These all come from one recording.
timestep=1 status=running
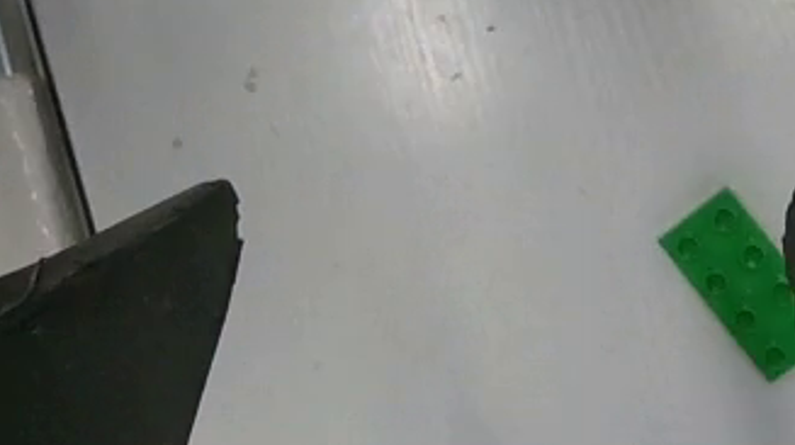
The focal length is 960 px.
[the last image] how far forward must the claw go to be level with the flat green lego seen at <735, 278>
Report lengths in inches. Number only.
3.3
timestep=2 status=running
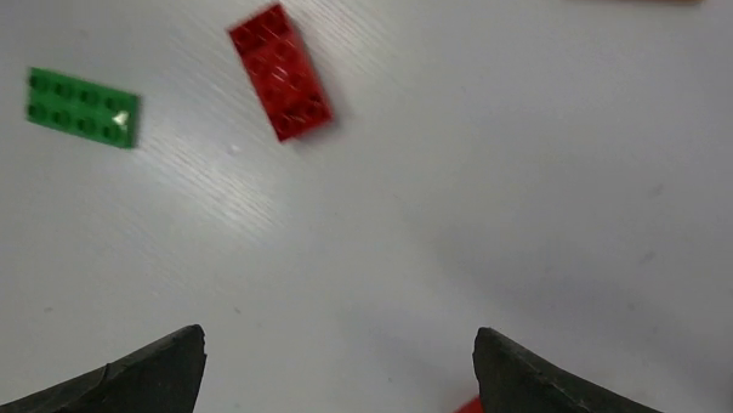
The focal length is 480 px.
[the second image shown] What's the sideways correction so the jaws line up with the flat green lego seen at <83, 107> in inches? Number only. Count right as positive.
-6.1
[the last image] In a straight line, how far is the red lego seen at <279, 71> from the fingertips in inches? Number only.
6.3
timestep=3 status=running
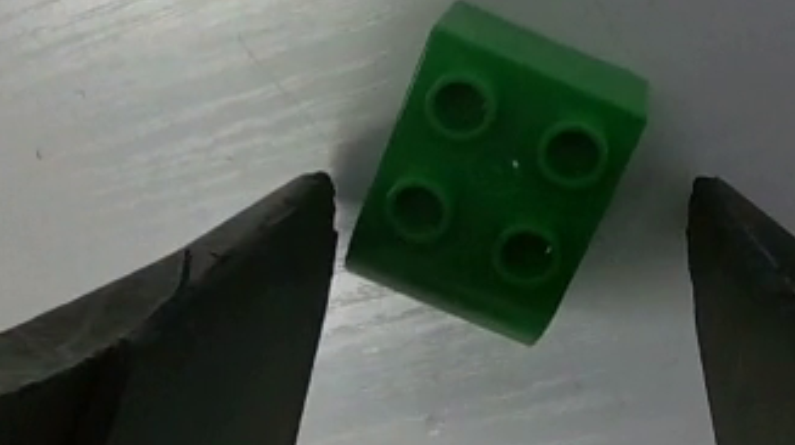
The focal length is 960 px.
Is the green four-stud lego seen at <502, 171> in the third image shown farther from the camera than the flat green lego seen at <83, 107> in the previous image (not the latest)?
no
